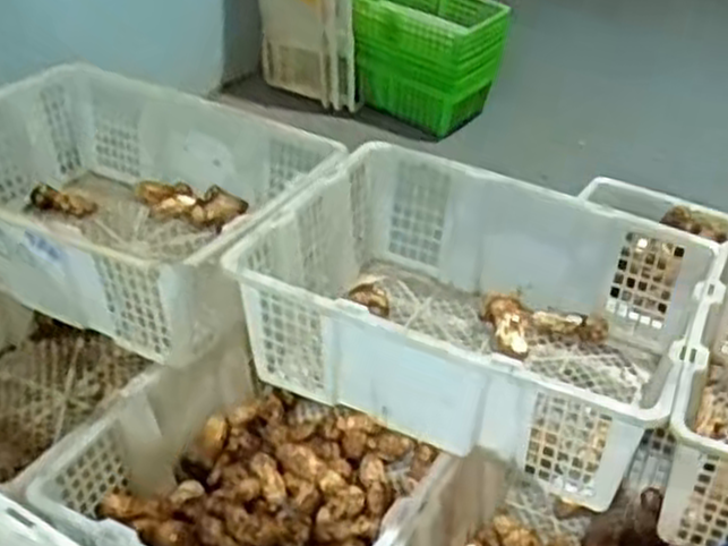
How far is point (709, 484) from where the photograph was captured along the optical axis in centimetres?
80.0

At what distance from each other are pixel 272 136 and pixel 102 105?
12.67 inches

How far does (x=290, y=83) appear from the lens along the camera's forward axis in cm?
218.5

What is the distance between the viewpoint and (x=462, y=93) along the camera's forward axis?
206.8cm

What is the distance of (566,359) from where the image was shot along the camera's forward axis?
1.112m

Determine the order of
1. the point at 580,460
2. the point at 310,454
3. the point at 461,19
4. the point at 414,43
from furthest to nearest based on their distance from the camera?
the point at 461,19 > the point at 414,43 > the point at 310,454 > the point at 580,460

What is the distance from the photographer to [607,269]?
1.147 m

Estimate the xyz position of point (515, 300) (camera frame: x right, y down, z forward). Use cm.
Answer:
(20.1, 3.7, 118.7)

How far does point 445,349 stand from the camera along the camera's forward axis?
86.4cm

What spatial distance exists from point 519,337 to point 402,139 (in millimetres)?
1235

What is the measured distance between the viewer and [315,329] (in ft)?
3.141

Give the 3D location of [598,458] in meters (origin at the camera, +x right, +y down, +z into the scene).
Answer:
(0.236, 0.187, 0.891)

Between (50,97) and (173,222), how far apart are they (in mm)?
276

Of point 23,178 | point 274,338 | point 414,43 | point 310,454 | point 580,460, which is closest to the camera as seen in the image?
point 580,460

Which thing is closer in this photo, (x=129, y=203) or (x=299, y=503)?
(x=299, y=503)

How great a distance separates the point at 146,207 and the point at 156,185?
42 millimetres

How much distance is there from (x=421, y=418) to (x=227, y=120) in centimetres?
57.4

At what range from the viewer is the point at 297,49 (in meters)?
2.107

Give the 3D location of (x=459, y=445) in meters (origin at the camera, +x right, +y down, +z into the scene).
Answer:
(0.102, 0.185, 0.961)

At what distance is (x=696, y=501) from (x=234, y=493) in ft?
1.789

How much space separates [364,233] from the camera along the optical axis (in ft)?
4.007

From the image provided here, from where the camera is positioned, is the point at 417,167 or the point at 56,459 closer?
the point at 56,459

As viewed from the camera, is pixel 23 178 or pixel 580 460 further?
pixel 23 178
